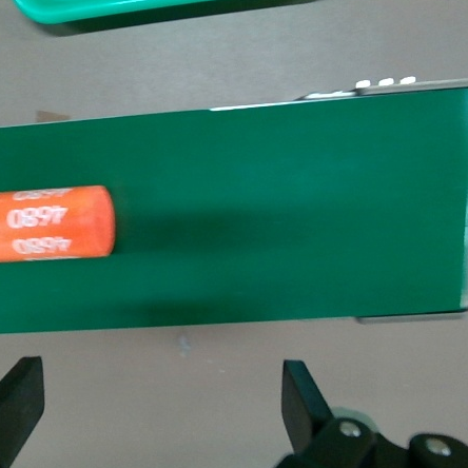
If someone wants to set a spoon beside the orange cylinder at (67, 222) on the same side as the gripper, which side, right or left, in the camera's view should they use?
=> Right.
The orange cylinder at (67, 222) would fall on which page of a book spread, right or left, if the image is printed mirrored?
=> Right.
